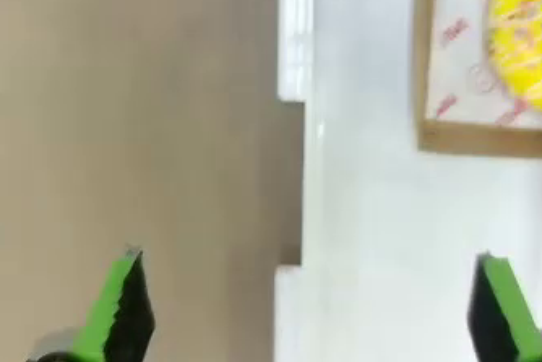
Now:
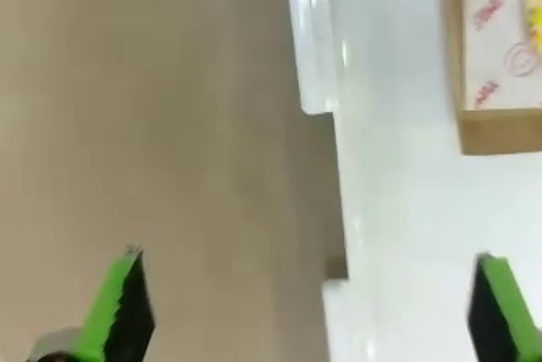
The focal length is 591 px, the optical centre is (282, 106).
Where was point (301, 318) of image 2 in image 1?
[251, 309]
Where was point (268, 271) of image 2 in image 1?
[225, 257]
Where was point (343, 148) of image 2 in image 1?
[309, 139]
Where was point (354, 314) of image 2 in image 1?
[304, 304]
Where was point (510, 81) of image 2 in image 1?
[469, 97]
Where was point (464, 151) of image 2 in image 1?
[420, 151]
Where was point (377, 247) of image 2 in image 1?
[331, 241]
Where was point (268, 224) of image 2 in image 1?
[231, 209]
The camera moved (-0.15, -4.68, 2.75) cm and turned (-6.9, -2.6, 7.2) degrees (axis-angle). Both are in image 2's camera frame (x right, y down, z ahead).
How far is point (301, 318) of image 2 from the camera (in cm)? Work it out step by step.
In image 1: (251, 309)
Lens distortion: too large to triangulate
Estimated depth ~ 36.1 cm
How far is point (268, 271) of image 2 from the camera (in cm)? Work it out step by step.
In image 1: (225, 257)
Lens distortion: small
With the camera's turn undone = (225, 257) rotated by (6.9, 2.6, -7.2) degrees = (267, 187)
Parallax in y = 187 - 271 = -84 px
Pixels from centre = 187 - 106 = 81 px
Depth = (focal length * move down - pixels from centre * move ahead) / parallax = (591 * (-4.68) - 81 * 2.75) / (-84) = (-2765.88 - 222.75) / (-84) = -2988.63 / (-84) = 35.6 cm
